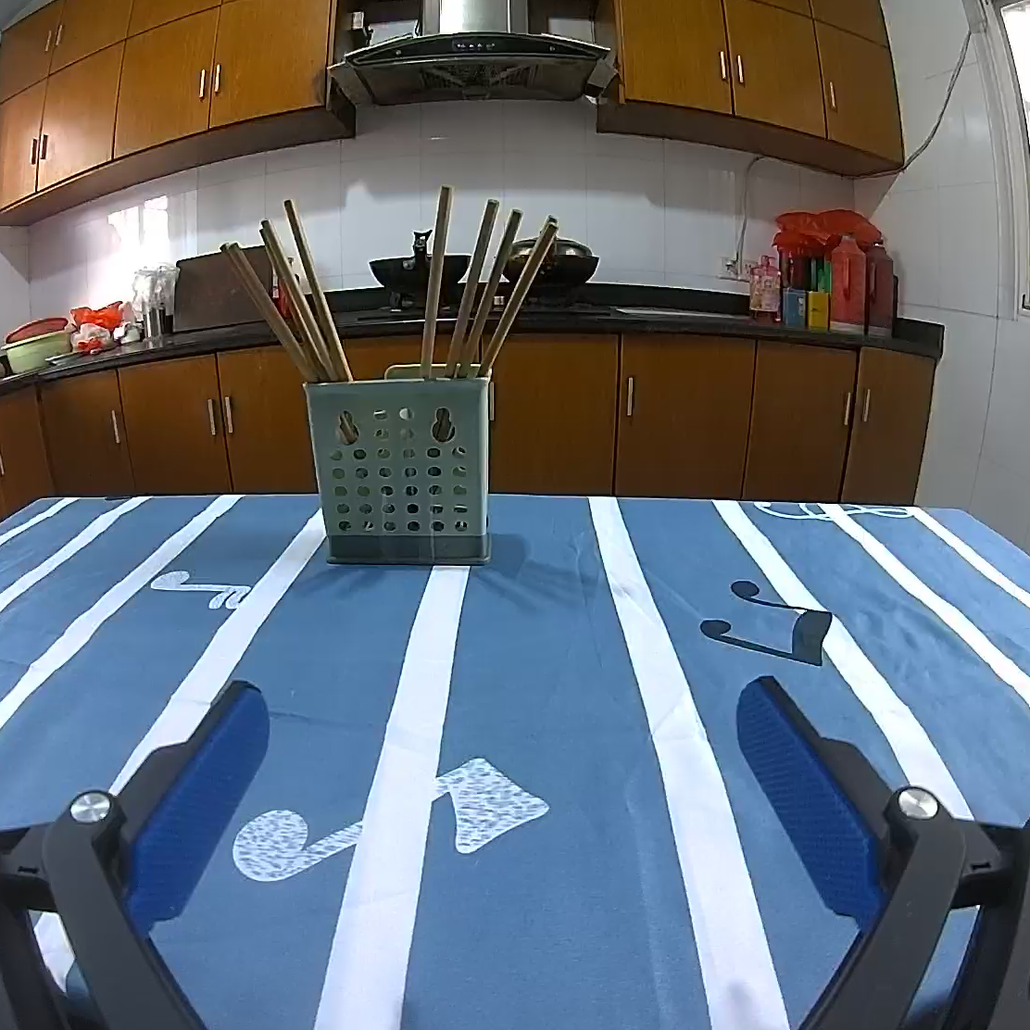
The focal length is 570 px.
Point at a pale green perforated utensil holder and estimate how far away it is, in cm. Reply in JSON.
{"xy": [395, 445], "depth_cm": 39.7}
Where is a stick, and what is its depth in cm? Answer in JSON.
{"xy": [339, 353], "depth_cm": 36.4}
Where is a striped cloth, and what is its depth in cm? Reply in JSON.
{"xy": [504, 880], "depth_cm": 18.9}
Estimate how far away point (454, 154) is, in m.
1.717
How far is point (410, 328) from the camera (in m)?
1.437
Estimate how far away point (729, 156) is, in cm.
171.7
